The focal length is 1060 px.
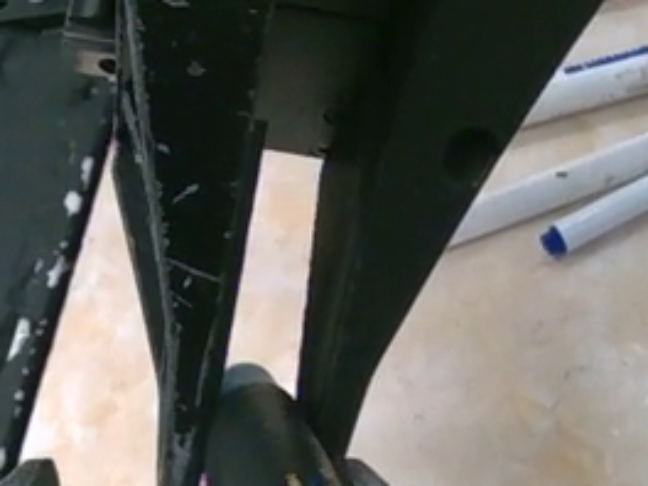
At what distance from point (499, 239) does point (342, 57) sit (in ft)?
0.59

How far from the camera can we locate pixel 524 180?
344 millimetres

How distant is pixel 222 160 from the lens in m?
0.15

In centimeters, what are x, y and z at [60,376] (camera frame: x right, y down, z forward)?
(-9.2, 4.7, 36.1)

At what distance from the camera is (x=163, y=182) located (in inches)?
5.95

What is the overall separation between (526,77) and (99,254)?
0.27 meters

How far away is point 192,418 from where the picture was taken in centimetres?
16.5

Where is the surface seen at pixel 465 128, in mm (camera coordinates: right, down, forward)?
(19, -15, 149)

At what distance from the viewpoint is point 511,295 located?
1.094 ft

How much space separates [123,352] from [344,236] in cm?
21.1

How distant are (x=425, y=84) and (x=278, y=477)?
55 mm

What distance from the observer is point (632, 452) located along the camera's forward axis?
29.5cm

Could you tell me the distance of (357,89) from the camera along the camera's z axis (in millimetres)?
182

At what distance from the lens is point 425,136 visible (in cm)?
14.9

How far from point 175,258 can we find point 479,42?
52 mm

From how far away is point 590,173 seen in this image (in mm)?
340

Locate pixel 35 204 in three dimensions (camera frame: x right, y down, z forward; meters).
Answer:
(-0.113, -0.015, 0.410)
